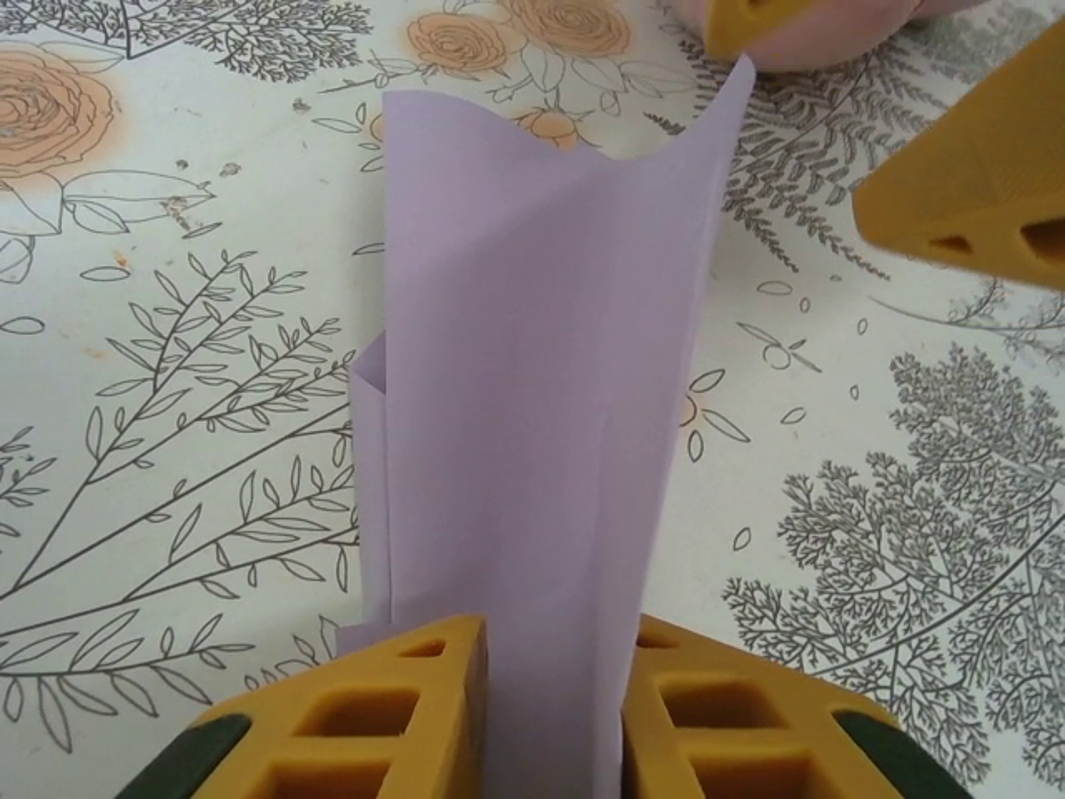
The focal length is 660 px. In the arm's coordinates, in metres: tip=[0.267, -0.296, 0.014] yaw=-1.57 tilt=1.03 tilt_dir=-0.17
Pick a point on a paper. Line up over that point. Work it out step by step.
Paper: pixel (544, 270)
Going straight down, the gripper lands at: (528, 652)
Gap right in the picture ~ 0.004 m
Gap up in the picture ~ 0.077 m
Picture right, in the arm's axes = (cos(yaw), sin(yaw)) = (cos(-1.57), sin(-1.57)) = (0.001, -1.000)
Picture up, in the arm's axes = (-sin(yaw), cos(yaw)) = (1.000, 0.001)
Move = gap right * picture right + gap up * picture up = 0.004 * (0.001, -1.000) + 0.077 * (1.000, 0.001) = (0.077, -0.004) m
Goal = tip + move = (0.267, -0.296) + (0.077, -0.004) = (0.344, -0.300) m
Length of the move = sqrt(0.077**2 + (-0.004)**2) = 0.077 m
Lined up to begin with (within 0.02 m)? 0.077 >= 0.02, so no
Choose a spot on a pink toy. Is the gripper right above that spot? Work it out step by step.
Pink toy: pixel (829, 34)
Going straight down, the gripper lands at: (528, 652)
Gap right in the picture ~ 0.078 m
Gap up in the picture ~ 0.154 m
Picture right, in the arm's axes = (cos(yaw), sin(yaw)) = (cos(-1.57), sin(-1.57)) = (0.001, -1.000)
Picture up, in the arm's axes = (-sin(yaw), cos(yaw)) = (1.000, 0.001)
Move = gap right * picture right + gap up * picture up = 0.078 * (0.001, -1.000) + 0.154 * (1.000, 0.001) = (0.154, -0.078) m
Goal = tip + move = (0.267, -0.296) + (0.154, -0.078) = (0.421, -0.374) m
Length of the move = sqrt(0.154**2 + (-0.078)**2) = 0.173 m
Lined up (within 0.02 m)? 0.173 >= 0.02, so no
